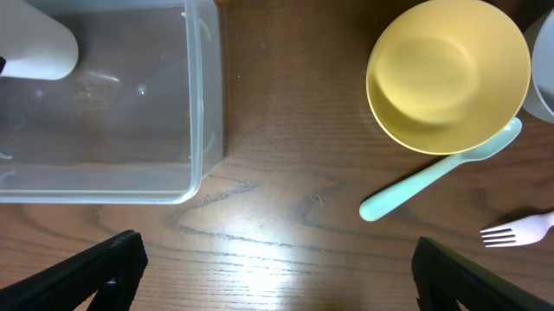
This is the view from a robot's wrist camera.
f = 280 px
Next target the yellow bowl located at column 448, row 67: what gripper-frame move gets the fingertips there (m)?
Answer:
0.157 metres right, then 0.038 metres up, then 0.192 metres forward
For alignment with the white fork, would you move the gripper left or right?
Answer:
Right
Left or right of the gripper: the light blue-green spoon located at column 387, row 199?
Answer:
Right
